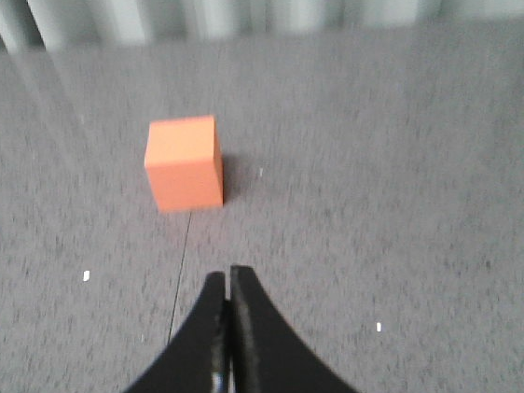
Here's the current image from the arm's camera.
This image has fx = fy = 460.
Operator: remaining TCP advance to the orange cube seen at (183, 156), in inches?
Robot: 10.8
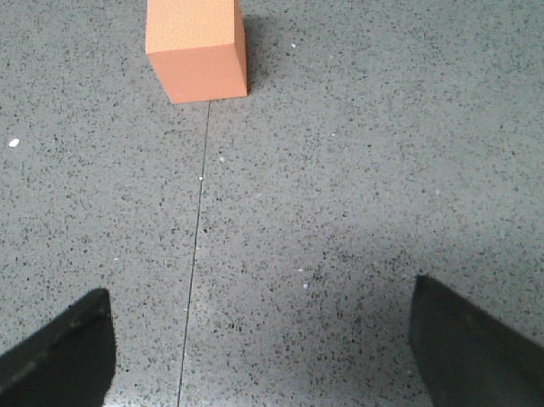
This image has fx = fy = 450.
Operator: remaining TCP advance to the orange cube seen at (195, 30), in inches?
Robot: 8.7
